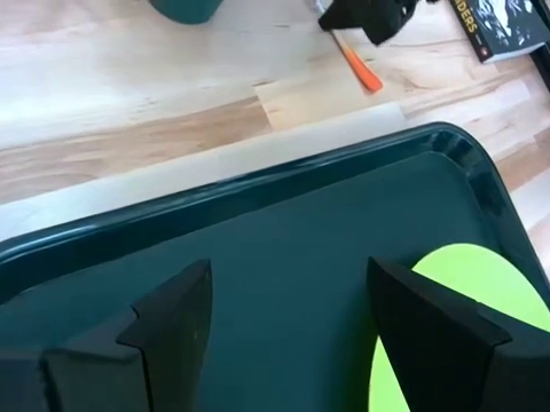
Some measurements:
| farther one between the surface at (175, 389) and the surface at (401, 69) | The surface at (401, 69). |
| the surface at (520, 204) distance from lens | 41.5 cm. |
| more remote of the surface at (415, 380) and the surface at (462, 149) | The surface at (462, 149). |
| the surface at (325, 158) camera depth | 26.1 cm. |
